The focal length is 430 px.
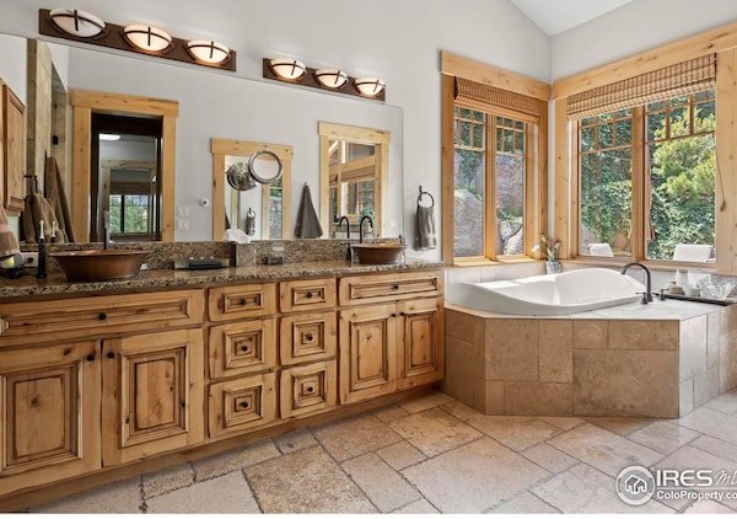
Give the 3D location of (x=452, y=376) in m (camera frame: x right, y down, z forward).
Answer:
(0.56, 0.78, 2.82)

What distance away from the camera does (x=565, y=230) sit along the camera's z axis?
167 inches

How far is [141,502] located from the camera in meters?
1.77

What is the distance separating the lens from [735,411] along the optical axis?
255cm

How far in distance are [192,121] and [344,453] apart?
81.4 inches

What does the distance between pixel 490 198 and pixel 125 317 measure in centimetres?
328

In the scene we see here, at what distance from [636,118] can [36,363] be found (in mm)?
4527

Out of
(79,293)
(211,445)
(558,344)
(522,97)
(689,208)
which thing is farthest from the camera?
(522,97)

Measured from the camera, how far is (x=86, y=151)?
2.29 meters

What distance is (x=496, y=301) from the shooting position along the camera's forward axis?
2.70m

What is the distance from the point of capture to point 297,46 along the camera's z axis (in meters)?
2.98

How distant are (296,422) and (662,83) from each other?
3.80 metres

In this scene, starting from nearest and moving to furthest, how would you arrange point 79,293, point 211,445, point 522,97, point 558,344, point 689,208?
point 79,293, point 211,445, point 558,344, point 689,208, point 522,97

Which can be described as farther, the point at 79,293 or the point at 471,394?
the point at 471,394

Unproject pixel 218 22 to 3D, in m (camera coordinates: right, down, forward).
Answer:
(-0.94, -1.48, 2.71)

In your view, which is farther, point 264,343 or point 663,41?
point 663,41

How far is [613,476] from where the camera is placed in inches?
73.9

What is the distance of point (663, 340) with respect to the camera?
2460 mm

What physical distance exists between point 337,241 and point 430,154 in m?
1.17

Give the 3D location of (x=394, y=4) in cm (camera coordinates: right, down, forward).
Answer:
(21, -200, 338)

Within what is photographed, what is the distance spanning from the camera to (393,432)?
2.36 meters

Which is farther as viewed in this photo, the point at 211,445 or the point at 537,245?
the point at 537,245

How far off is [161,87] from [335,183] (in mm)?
1202
